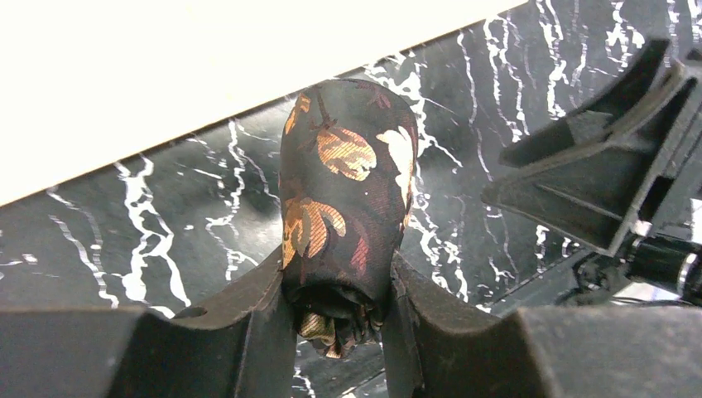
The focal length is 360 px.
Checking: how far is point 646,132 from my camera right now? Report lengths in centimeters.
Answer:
Its depth is about 17.0 cm.
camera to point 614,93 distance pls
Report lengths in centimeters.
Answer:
The camera is 23.7 cm from point 614,93.
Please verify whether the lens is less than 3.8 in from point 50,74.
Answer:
no
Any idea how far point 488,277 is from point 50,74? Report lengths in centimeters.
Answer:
Straight line: 39.5 cm.
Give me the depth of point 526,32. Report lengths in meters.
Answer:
I'd say 0.325 m.
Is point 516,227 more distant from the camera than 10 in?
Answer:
yes
